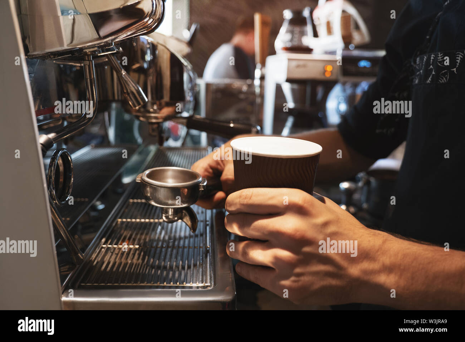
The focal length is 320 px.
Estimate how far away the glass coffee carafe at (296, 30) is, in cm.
179.2
